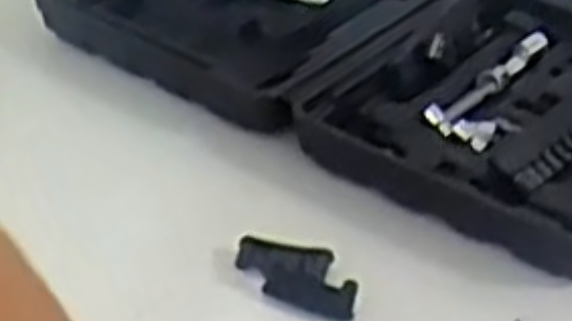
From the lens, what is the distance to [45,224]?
525mm

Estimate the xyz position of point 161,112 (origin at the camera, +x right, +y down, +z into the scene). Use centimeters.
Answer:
(-5.9, -2.3, 59.3)

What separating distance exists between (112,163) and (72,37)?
10.5 centimetres

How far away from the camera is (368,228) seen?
0.532 metres

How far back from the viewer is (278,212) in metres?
0.536

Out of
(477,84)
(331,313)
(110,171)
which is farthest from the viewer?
(477,84)

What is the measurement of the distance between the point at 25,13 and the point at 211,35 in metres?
0.100

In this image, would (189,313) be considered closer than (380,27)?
Yes

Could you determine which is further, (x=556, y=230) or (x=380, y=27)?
(x=380, y=27)

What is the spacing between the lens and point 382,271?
0.511 metres

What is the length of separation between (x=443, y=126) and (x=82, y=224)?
17.6cm

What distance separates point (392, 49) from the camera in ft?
2.008

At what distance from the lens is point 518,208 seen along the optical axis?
52.5 centimetres

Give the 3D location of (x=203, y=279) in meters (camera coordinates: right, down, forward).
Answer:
(-0.034, 0.049, 0.512)

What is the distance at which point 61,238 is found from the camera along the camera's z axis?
52.0 cm

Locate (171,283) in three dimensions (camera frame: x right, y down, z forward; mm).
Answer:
(-47, 51, 509)

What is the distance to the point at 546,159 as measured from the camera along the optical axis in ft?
1.835

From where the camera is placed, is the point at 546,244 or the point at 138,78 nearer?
the point at 546,244

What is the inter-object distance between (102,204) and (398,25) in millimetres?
188

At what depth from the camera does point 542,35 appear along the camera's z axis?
0.641m

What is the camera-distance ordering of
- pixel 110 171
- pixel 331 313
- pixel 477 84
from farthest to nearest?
1. pixel 477 84
2. pixel 110 171
3. pixel 331 313

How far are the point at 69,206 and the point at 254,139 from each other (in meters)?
0.095

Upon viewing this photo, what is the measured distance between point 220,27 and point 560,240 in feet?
0.792
